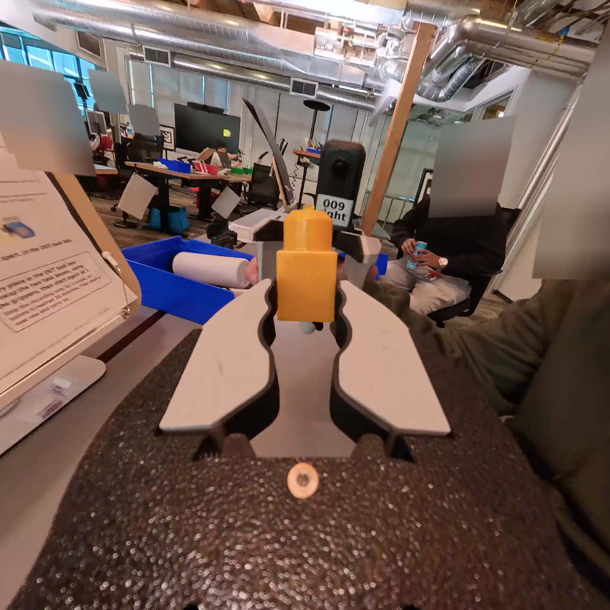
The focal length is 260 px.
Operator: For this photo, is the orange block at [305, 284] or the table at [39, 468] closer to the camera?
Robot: the orange block
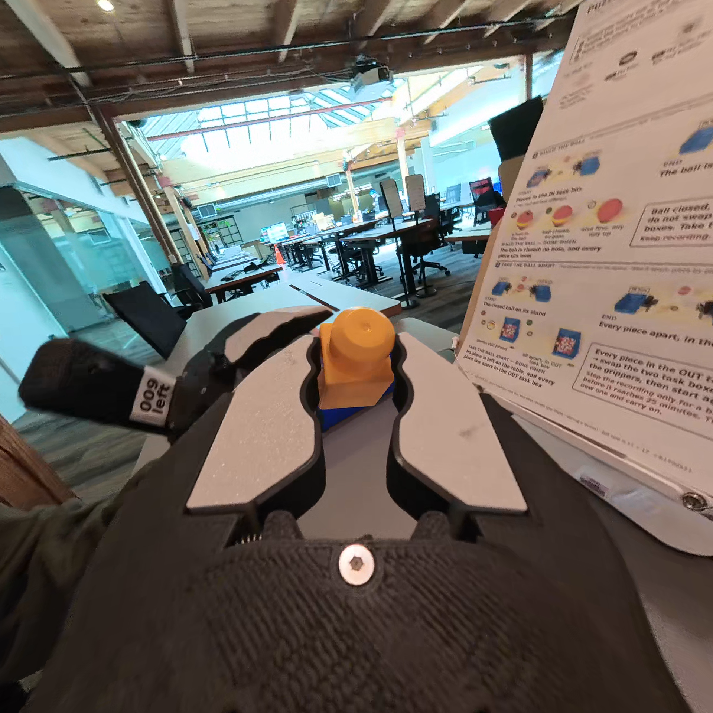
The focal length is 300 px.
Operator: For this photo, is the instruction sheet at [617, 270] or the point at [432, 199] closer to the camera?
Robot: the instruction sheet at [617, 270]
